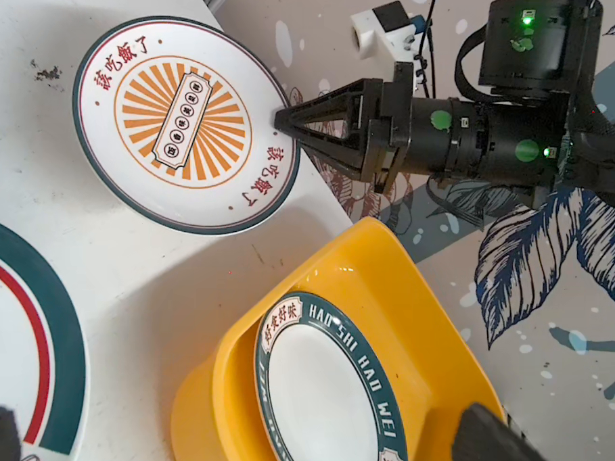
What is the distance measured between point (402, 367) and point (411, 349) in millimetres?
21

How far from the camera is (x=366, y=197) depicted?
71.0 cm

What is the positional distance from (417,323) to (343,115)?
0.266m

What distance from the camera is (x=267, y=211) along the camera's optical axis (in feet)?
1.118

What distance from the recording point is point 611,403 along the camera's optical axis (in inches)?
26.49

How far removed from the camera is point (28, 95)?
327 mm

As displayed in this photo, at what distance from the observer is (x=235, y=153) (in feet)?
1.168

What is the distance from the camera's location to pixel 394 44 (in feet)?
1.277

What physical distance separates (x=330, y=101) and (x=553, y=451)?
1.991ft

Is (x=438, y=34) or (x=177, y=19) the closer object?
(x=177, y=19)

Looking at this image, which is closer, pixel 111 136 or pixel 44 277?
pixel 44 277

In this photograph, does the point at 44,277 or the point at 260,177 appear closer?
the point at 44,277

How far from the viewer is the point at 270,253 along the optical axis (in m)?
0.480

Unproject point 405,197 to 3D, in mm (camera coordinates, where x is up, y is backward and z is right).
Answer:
(50, -686, 136)

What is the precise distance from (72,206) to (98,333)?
91mm

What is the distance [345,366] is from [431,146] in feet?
0.718

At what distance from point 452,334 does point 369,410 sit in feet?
0.471

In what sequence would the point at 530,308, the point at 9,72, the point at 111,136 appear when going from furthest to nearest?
the point at 530,308 > the point at 9,72 > the point at 111,136

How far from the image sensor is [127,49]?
1.041ft

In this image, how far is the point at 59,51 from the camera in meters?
0.372

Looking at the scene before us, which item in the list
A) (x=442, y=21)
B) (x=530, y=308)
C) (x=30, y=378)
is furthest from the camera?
(x=530, y=308)

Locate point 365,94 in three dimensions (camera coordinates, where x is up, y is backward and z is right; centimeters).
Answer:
(10.0, -35.8, 4.4)

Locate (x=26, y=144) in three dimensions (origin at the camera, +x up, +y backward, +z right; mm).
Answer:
(60, -310, -211)
